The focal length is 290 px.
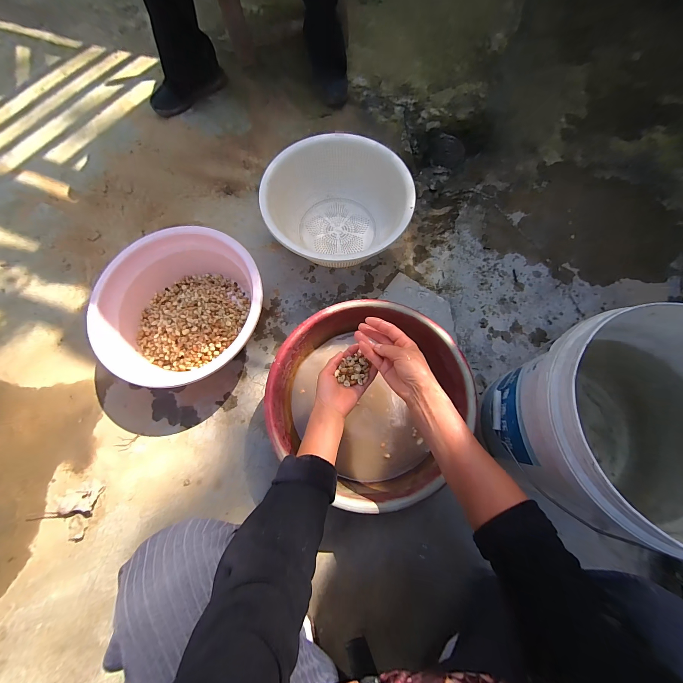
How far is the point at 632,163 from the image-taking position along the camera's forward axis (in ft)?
2.86

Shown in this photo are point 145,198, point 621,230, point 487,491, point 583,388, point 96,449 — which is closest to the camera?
point 487,491

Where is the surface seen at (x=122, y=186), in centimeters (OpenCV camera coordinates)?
(-67.0, -47.6, 89.5)

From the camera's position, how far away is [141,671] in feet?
0.84

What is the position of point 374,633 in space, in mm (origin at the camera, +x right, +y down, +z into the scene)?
(64, 558, 558)

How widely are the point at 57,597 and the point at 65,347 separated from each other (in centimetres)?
55.5

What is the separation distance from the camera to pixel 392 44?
1025 millimetres

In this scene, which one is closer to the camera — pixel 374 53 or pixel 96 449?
pixel 96 449

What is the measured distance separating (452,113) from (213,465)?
3.998 ft

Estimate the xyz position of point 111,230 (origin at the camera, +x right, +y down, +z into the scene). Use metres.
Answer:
(-0.679, -0.329, 0.864)

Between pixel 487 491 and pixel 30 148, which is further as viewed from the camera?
pixel 30 148

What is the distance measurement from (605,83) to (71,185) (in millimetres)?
1780

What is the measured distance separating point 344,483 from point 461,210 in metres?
0.79

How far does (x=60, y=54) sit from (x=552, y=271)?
6.065ft

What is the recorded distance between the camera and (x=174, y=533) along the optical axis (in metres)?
0.30

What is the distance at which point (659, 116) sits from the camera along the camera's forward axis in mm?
888

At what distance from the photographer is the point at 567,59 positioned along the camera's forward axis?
989mm

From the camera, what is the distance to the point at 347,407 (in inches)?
19.05

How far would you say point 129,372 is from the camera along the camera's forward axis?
0.60m

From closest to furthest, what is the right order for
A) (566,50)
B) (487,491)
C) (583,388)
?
(487,491) → (583,388) → (566,50)

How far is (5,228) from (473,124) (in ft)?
4.73

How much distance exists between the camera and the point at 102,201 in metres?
0.88
